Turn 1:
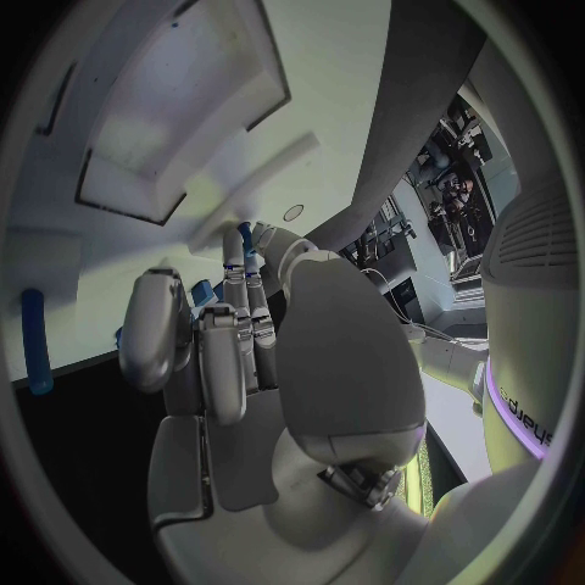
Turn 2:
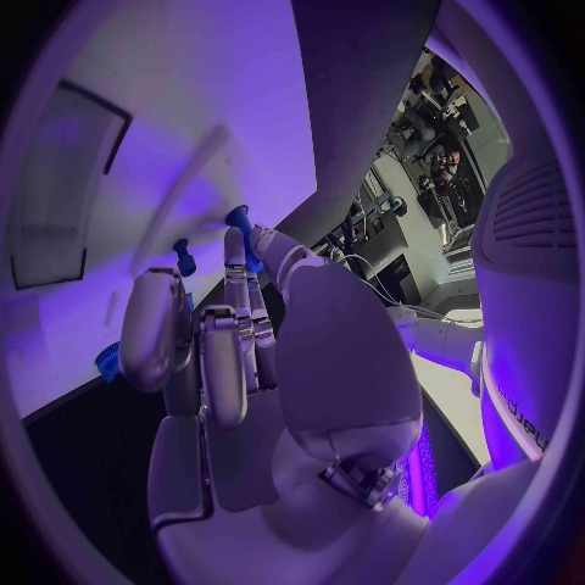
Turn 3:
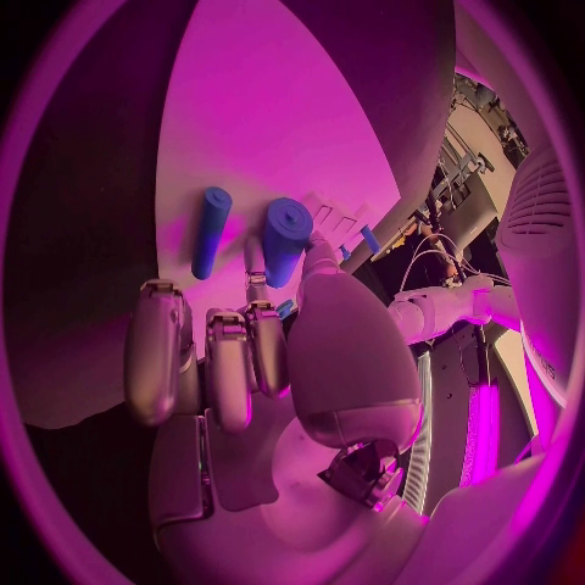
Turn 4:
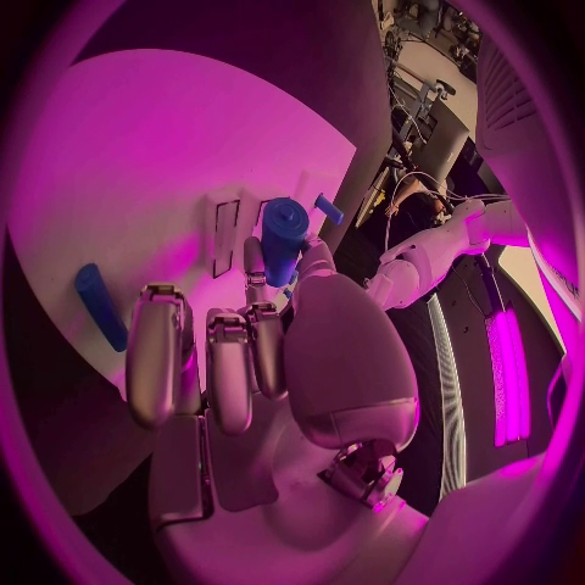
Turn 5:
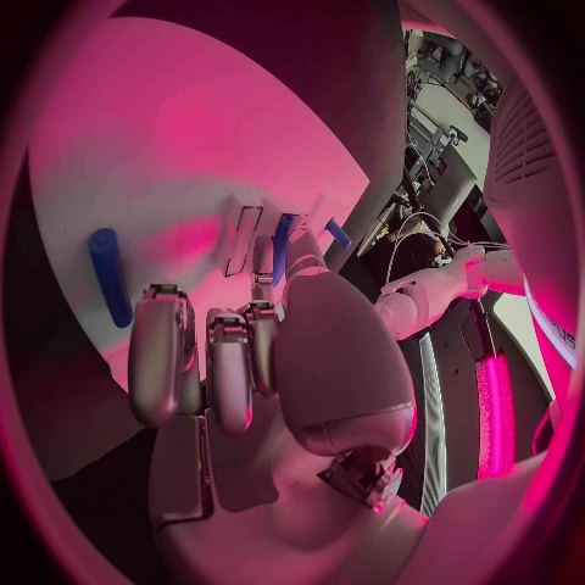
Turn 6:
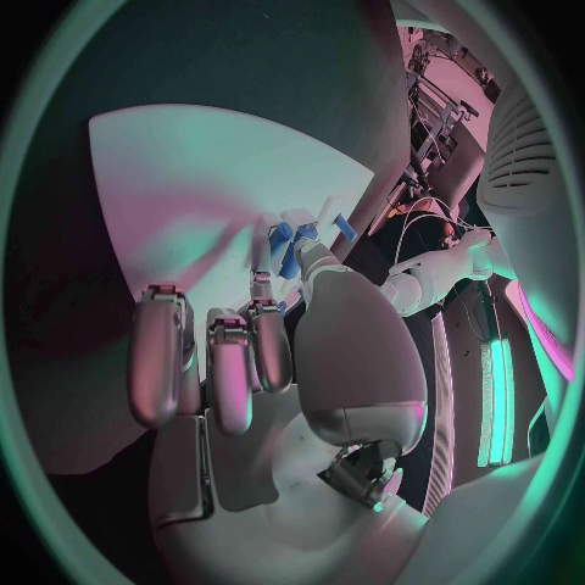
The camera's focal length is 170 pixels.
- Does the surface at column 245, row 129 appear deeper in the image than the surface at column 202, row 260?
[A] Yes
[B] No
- B
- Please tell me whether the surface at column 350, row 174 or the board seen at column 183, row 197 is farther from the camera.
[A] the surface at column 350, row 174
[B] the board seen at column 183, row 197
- A
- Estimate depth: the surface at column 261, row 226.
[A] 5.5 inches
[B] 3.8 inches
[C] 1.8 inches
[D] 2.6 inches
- A
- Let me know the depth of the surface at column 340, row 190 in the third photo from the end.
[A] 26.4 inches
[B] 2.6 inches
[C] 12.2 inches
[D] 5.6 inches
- C
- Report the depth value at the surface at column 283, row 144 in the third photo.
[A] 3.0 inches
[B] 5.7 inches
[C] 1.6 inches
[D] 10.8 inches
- A
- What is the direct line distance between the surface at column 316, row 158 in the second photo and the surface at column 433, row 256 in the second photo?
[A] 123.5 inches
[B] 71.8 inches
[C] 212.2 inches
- A
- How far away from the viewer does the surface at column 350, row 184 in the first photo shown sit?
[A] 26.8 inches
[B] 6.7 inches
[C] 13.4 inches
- B
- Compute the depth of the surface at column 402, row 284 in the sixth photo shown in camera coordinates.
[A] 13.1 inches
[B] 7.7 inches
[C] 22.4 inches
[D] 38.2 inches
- A
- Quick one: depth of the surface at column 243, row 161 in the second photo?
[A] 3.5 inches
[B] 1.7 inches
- A
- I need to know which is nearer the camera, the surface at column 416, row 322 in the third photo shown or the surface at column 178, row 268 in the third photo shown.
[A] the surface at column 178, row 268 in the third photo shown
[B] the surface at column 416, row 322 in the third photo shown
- A
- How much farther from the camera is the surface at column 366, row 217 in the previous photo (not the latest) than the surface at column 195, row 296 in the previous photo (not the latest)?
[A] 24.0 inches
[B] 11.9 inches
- B
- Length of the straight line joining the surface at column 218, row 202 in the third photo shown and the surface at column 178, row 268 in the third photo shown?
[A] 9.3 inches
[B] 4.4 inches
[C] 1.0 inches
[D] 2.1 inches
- D
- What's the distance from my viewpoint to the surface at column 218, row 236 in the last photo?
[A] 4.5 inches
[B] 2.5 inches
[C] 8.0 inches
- A
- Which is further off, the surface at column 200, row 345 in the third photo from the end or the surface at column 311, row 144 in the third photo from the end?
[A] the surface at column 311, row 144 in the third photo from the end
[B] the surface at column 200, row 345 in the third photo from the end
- B
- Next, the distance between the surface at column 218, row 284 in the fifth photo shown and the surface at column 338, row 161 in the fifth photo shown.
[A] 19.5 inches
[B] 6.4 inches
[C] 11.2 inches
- B
